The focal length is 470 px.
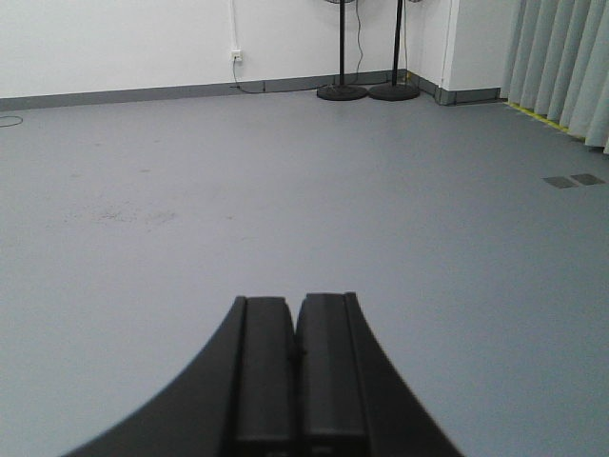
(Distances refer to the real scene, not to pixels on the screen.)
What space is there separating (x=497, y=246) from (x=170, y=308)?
1.14m

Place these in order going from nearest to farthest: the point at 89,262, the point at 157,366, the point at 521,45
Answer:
the point at 157,366
the point at 89,262
the point at 521,45

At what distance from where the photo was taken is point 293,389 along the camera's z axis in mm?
104

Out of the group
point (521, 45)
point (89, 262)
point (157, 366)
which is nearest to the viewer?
point (157, 366)

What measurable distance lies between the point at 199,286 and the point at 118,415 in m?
0.51

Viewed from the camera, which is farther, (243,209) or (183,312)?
(243,209)

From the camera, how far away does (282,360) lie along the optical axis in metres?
0.11

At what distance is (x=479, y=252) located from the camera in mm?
1650

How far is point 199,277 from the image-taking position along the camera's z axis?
5.170 ft

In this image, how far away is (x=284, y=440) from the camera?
9.3 centimetres

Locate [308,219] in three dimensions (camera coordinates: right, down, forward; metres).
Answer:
(0.057, 0.036, 1.892)

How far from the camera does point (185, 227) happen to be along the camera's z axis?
1.88 meters

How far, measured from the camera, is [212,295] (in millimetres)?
1491

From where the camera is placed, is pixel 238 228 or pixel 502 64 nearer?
pixel 238 228

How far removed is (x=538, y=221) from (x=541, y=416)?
0.94 metres

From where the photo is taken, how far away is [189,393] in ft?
0.32

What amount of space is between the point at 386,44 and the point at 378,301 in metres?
2.73

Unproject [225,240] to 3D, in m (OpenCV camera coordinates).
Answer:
(-0.262, 0.114, 1.781)

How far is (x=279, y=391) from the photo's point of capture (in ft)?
0.34

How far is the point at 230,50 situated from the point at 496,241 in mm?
2533

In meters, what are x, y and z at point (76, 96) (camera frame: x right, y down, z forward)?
(-1.621, -0.849, 3.499)

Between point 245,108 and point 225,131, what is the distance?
1.678ft
